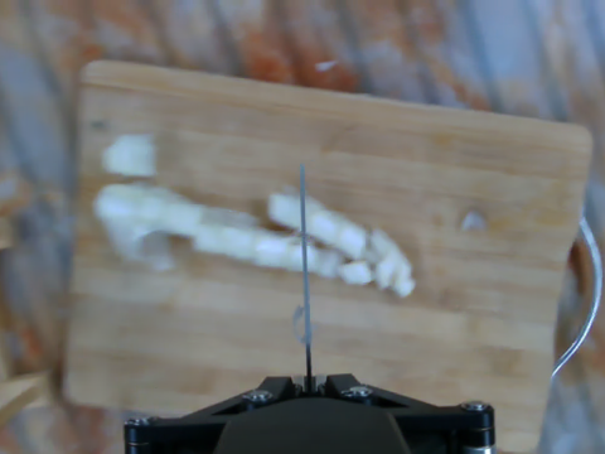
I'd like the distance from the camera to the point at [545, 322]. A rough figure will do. It's 0.39 m away.
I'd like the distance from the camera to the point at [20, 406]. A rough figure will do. It's 0.38 m away.
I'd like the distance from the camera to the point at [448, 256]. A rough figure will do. It's 0.39 m away.
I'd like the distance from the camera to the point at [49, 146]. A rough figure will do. It's 0.40 m away.
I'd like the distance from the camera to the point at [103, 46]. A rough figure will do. It's 0.39 m away.
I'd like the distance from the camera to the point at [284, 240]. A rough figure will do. It's 0.37 m away.
